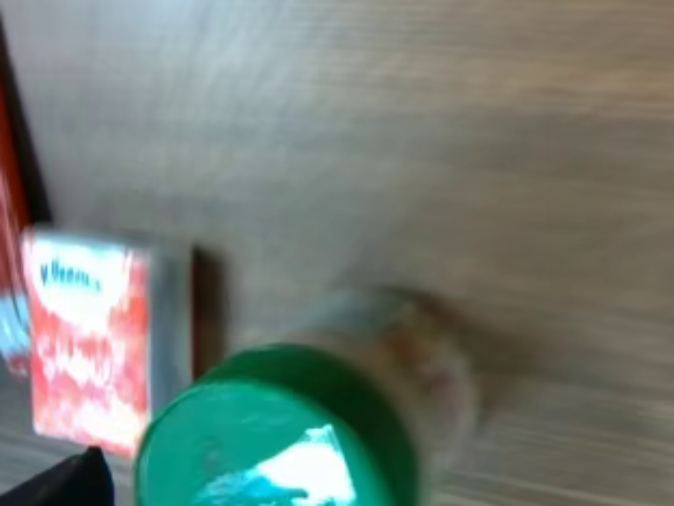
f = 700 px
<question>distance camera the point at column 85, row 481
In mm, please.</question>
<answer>It's 93 mm away.</answer>
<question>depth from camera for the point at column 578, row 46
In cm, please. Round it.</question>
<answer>It's 19 cm away.</answer>
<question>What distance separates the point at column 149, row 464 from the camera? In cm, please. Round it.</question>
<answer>17 cm from the camera.</answer>
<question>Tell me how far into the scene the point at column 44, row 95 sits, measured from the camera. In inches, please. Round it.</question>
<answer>Its depth is about 11 in.</answer>
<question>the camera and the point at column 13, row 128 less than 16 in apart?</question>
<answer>yes</answer>
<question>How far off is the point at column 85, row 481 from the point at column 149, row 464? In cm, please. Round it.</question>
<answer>Roughly 8 cm in a straight line.</answer>
